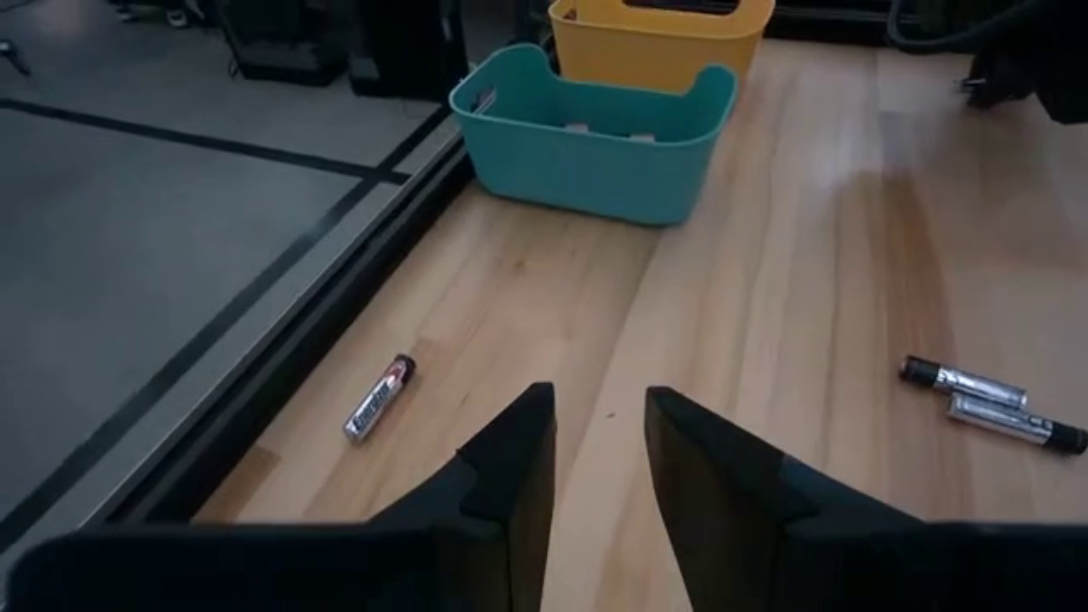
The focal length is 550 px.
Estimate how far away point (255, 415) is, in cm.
23.2
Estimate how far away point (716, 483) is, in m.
0.072
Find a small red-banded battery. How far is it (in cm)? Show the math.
Position in the image: (395, 379)
Edges: (348, 437), (410, 358)
Span in pixels = √((410 - 348)² + (437 - 358)²) = 100 px
Real span ≈ 4.3 cm
Distance from the camera = focal length · real span / span in pixels = 550 · 4.3 / 100 = 23.6 cm
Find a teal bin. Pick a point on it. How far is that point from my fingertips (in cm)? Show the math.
Where the fingertips would meet: pixel (598, 408), depth ≈ 11.0 cm
Teal bin: pixel (587, 147), depth ≈ 28.4 cm
Forward = object depth - fingertip depth = 28.4 - 11.0 = 17.4 cm
Right of the fingertips ≈ 1.0 cm
Down from the fingertips ≈ -10.4 cm
Distance = √(forward² + right² + down²) = √(17.4² + 1.0² + (-10.4)²) = 20.3 cm
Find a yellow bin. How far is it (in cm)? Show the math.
Position in the image: (629, 45)
Edges: (558, 46), (757, 46)
Span in pixels = 757 - 558 = 199 px
Real span ≈ 13.9 cm
Distance from the camera = focal length · real span / span in pixels = 550 · 13.9 / 199 = 38.4 cm
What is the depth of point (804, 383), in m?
0.238
